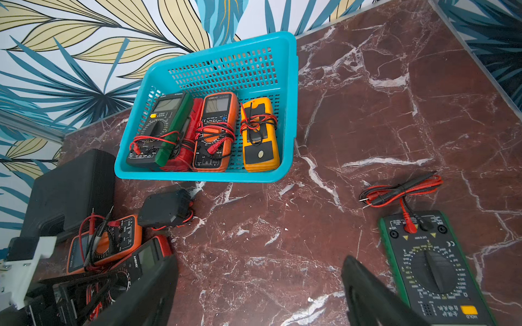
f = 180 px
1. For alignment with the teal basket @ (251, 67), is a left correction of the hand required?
Yes
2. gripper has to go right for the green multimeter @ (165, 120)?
No
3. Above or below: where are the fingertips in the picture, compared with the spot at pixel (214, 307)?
Above
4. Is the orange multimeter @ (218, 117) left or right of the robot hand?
Left
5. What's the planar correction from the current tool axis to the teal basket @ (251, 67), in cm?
Left: 1.5 cm, up: 8.0 cm
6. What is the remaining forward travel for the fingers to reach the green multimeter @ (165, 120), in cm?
Approximately 30.3 cm
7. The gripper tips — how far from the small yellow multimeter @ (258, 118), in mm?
Approximately 300 mm
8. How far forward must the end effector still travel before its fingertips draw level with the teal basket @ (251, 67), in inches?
Approximately 14.7 in
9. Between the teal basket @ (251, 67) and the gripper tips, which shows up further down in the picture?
The gripper tips
